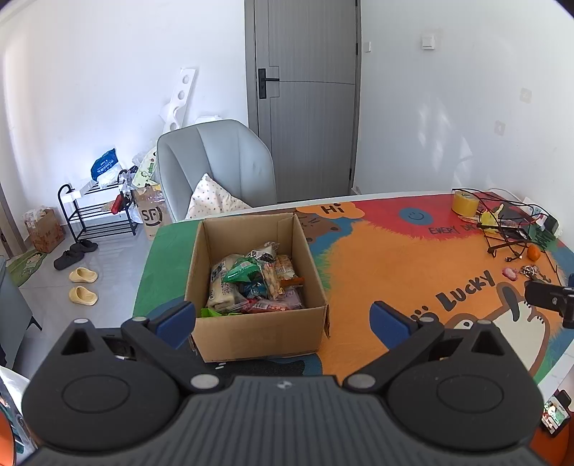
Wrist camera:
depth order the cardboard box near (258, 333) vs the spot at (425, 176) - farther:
The spot at (425, 176)
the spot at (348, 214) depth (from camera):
0.626 m
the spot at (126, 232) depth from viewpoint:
1.899 m
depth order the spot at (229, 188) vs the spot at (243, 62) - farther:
The spot at (243, 62)
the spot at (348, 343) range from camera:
0.335 m
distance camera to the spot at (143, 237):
1.846 m
